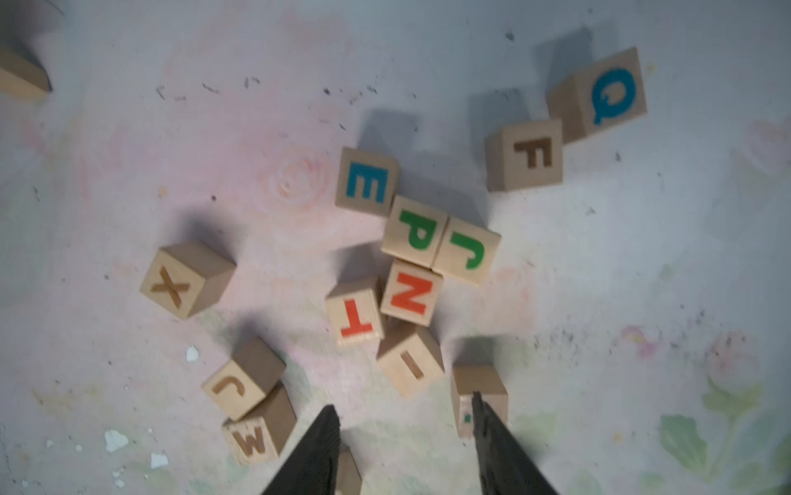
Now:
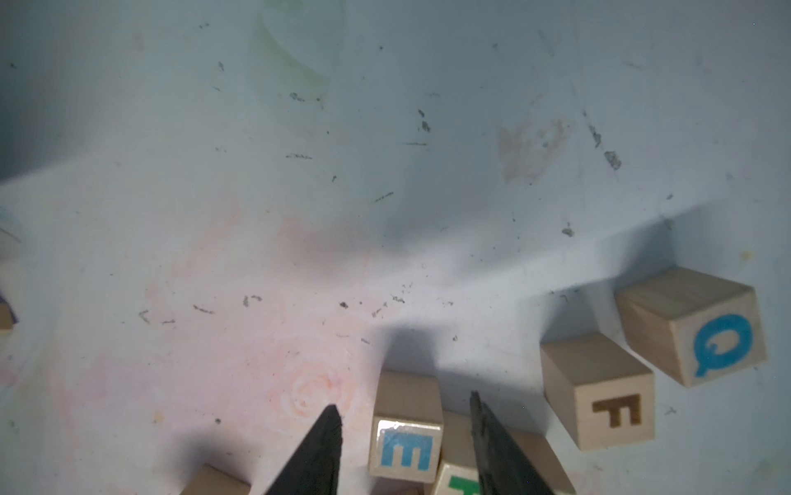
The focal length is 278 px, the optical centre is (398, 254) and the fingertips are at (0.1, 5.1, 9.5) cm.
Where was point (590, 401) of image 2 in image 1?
[512, 142]
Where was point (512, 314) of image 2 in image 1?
[463, 110]
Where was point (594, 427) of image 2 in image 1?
[516, 166]
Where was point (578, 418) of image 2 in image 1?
[504, 156]
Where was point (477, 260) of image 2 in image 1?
[437, 58]
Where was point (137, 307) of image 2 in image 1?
[155, 83]
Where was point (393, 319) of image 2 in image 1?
[366, 107]
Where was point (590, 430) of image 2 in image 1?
[513, 169]
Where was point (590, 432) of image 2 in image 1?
[513, 171]
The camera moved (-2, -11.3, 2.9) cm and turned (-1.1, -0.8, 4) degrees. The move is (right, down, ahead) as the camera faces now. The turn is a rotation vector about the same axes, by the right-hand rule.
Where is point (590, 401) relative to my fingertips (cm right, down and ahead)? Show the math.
Same point in image 1: (512, 142)
Lens distortion: small
With the camera's turn undone = (512, 142) rotated by (1.1, 0.8, -4) degrees = (509, 127)
Shift in y = 127 - 401 = -274 px
Pixels from centre = 127 - 254 = -127 px
Depth = (focal length · move down - pixels from centre · move ahead) / shift = (278 · (-11.3) - (-127) · 2.9) / (-274) = (-3141.4 - (-368.3)) / (-274) = -2773.1 / (-274) = 10.1 cm
Right of the camera ≈ 7.0 cm
Down from the camera ≈ 5.0 cm
From the fingertips = (right, down, depth) - fingertips = (7.0, 5.0, 10.1) - (0.1, 5.1, 9.5) = (6.9, -0.1, 0.6) cm
Would closing now pinch that exact spot? no
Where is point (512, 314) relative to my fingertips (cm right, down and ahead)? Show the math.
Same point in image 1: (463, 110)
Lens distortion: small
With the camera's turn undone = (463, 110) rotated by (1.1, 0.8, -4) degrees = (457, 98)
Shift in y = 98 - 314 = -216 px
Pixels from centre = 98 - 254 = -156 px
Depth = (focal length · move down - pixels from centre · move ahead) / shift = (278 · (-11.3) - (-156) · 2.9) / (-216) = (-3141.4 - (-452.4)) / (-216) = -2689 / (-216) = 12.4 cm
Right of the camera ≈ 5.1 cm
Down from the camera ≈ 2.5 cm
From the fingertips = (right, down, depth) - fingertips = (5.1, 2.5, 12.4) - (0.1, 5.1, 9.5) = (5.0, -2.6, 2.9) cm
Would closing now pinch that exact spot? no
